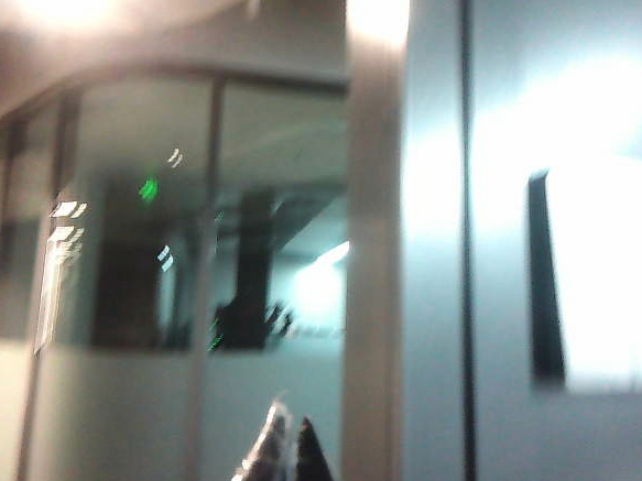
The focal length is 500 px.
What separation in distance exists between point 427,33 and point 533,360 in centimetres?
13.4

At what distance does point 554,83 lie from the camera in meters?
0.217

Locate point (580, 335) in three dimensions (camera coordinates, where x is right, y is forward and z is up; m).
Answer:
(0.101, 0.192, -0.037)

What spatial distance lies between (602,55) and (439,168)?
0.360ft

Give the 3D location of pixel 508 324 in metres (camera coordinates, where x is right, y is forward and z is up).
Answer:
(0.071, 0.188, -0.032)

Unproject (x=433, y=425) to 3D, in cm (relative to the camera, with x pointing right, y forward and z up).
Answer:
(3.9, 17.5, -6.5)

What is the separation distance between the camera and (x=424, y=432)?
0.174 m

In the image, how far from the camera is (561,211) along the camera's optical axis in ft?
0.652

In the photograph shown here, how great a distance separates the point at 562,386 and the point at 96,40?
264.7 centimetres

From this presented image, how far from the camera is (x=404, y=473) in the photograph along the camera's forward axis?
0.562 feet

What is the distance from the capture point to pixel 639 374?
19.6cm

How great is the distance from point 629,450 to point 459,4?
194 millimetres

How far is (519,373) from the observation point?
0.188m

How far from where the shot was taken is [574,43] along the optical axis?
0.223 metres

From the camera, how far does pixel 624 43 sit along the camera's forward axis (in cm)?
23.1

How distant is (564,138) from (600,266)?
0.189 ft

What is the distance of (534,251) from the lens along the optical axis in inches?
7.74

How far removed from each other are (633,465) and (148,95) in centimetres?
278.1
